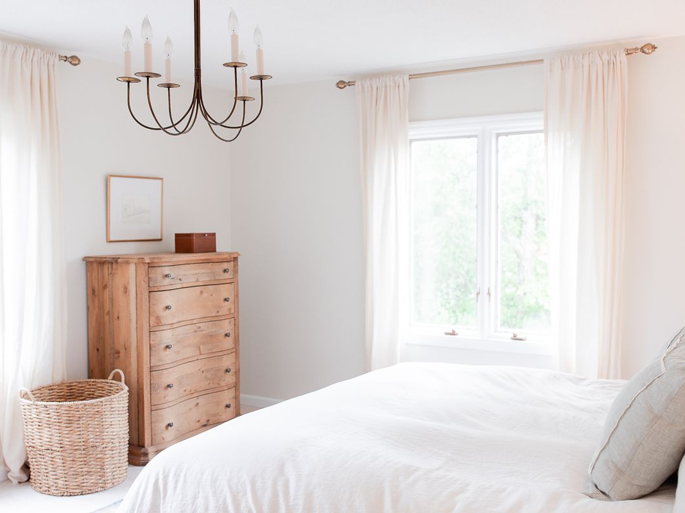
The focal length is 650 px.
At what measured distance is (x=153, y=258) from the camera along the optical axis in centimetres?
384

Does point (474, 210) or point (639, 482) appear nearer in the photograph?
point (639, 482)

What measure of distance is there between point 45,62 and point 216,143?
5.23 feet

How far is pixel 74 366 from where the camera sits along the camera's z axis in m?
4.05

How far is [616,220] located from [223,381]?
8.82 ft

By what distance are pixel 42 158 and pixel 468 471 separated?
9.89 ft

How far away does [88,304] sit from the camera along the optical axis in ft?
13.4

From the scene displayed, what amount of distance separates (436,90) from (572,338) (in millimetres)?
1847

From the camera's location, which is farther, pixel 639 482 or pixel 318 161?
pixel 318 161

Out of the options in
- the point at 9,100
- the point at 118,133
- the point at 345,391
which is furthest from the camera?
the point at 118,133

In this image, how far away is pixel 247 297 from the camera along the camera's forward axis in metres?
5.24

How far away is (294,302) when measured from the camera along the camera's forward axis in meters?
5.02

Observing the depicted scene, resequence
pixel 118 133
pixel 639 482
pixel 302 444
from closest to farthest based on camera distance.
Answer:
pixel 639 482, pixel 302 444, pixel 118 133

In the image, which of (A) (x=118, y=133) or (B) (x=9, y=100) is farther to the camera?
(A) (x=118, y=133)

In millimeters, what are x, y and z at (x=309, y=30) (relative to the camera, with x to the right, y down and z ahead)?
(-183, -1237, 3563)

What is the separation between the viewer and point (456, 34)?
3.64m

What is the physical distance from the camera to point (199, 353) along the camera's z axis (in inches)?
166

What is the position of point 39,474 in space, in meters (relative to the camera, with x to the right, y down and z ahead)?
(-1.62, 1.17, 3.48)

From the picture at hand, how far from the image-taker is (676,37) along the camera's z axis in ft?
12.2

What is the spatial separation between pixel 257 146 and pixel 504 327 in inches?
92.2

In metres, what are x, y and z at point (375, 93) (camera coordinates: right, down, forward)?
(0.22, -1.12, 4.49)

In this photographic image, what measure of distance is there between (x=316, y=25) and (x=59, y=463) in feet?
8.85

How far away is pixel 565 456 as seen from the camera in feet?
6.39
